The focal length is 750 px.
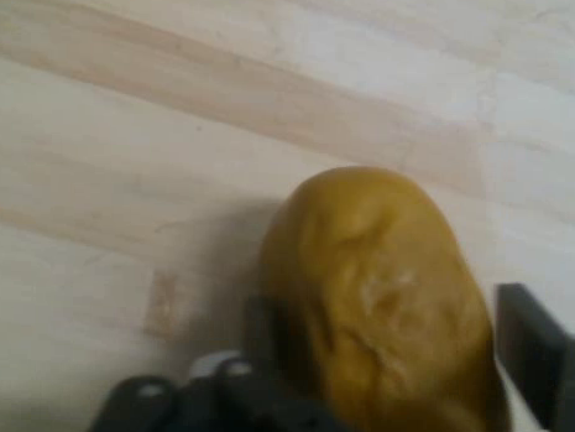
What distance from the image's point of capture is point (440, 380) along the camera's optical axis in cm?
17.0

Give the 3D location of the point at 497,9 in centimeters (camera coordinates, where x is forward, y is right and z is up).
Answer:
(26.9, 7.4, 7.3)

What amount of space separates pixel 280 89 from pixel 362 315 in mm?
95

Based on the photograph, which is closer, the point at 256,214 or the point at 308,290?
the point at 308,290

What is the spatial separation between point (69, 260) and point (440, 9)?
0.15m

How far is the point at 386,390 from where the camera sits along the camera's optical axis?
0.17 m

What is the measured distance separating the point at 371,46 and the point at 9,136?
4.73 inches

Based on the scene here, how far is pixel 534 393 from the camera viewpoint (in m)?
0.16

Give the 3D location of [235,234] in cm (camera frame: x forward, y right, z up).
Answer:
(22.6, -1.6, -0.6)

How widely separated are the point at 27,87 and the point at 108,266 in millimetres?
58

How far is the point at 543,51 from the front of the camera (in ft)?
0.89

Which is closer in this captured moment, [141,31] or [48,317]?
[48,317]

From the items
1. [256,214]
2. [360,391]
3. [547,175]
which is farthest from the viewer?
[547,175]

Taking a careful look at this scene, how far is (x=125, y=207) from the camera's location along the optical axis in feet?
0.72

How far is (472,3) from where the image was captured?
0.27m

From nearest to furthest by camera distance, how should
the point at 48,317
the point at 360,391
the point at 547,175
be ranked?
1. the point at 360,391
2. the point at 48,317
3. the point at 547,175

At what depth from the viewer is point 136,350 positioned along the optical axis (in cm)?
21.1

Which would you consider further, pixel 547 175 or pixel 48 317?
pixel 547 175

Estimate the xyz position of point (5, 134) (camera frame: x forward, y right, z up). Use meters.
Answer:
(0.212, -0.081, 0.024)

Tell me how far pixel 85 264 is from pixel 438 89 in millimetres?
130

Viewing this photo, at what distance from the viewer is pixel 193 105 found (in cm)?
23.0

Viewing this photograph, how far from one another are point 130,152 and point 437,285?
0.10 meters

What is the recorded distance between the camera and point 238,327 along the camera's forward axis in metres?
0.22
